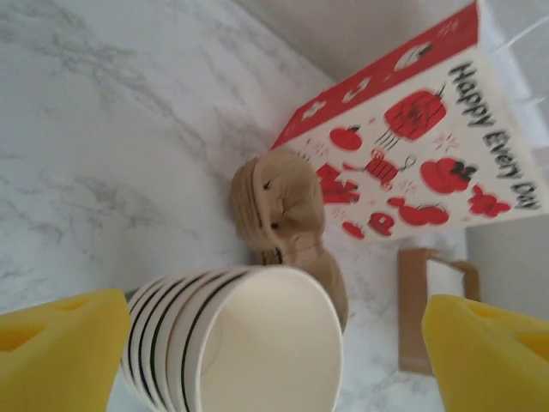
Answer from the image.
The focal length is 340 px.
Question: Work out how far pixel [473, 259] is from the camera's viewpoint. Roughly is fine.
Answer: 86cm

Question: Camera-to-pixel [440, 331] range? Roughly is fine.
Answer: 8cm

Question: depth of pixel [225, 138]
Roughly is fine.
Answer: 42cm

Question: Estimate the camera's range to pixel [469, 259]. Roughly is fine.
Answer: 86cm

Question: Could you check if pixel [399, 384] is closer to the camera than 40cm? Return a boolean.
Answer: false

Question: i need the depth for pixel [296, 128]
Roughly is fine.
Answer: 45cm

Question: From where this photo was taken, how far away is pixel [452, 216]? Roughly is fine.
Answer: 41cm

